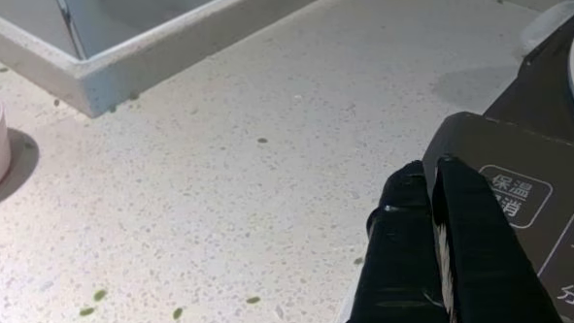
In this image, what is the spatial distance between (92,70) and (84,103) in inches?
1.22

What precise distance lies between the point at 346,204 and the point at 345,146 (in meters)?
0.07

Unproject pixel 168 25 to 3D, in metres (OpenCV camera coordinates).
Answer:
(-0.105, -0.124, 0.623)

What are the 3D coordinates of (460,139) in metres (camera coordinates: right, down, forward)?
(0.054, -0.007, 0.192)

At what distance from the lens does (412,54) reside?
62.4 cm

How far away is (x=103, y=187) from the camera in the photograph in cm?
51.5

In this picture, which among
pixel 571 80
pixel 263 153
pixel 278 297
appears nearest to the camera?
pixel 571 80

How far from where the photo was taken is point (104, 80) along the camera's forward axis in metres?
0.59

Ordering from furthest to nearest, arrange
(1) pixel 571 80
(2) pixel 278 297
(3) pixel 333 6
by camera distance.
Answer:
(3) pixel 333 6 → (2) pixel 278 297 → (1) pixel 571 80

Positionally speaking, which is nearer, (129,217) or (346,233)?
(346,233)

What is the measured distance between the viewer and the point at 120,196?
506 millimetres

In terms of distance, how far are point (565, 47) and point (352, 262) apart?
198mm

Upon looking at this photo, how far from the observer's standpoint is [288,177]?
0.50 metres

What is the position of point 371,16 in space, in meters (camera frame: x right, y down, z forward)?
(0.095, -0.157, 0.693)

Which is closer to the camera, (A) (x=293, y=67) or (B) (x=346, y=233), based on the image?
(B) (x=346, y=233)

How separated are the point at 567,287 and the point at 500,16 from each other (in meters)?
0.58

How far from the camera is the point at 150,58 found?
61.1cm

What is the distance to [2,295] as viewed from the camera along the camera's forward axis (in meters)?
0.44

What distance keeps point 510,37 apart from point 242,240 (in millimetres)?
367

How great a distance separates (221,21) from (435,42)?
8.42 inches

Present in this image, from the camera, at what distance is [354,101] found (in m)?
0.57

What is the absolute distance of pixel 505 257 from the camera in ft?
0.32
